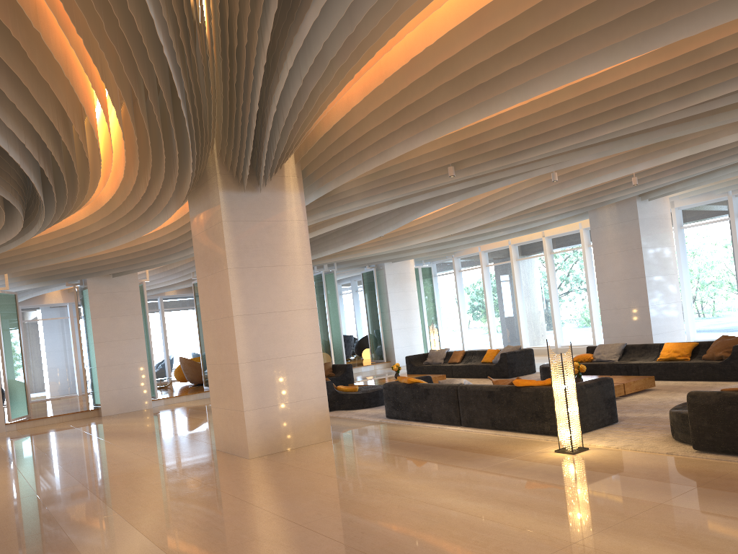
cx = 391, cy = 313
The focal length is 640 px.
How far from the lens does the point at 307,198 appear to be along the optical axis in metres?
9.83

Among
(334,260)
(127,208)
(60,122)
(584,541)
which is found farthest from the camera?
(334,260)

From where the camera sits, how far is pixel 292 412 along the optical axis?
8726 millimetres

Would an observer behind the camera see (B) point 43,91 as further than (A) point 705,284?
No

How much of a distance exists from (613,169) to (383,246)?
26.4 ft

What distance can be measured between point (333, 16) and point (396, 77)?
217 cm

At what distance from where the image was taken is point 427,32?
557 cm

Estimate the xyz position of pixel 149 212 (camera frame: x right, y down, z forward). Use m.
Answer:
(-3.81, -1.60, 10.08)

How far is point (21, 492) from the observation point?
7901 millimetres

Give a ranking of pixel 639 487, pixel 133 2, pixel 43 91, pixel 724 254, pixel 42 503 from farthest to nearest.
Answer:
pixel 724 254 → pixel 42 503 → pixel 43 91 → pixel 639 487 → pixel 133 2

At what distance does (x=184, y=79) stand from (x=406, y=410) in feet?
20.0

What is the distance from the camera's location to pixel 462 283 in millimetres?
22384

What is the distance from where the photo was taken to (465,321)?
2238 cm

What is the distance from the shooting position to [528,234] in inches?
764

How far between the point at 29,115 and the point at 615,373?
9942mm

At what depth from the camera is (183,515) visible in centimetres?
597

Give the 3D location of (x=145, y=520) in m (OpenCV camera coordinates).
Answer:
(-2.28, 1.92, 5.95)

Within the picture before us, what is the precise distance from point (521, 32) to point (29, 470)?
8.92 m

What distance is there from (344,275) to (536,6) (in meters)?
21.1

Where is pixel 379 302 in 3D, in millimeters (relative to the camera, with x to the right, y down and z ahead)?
(-401, -389, 21946)

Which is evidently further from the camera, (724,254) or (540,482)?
(724,254)

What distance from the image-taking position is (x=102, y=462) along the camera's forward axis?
942 centimetres

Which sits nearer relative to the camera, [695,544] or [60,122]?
[695,544]
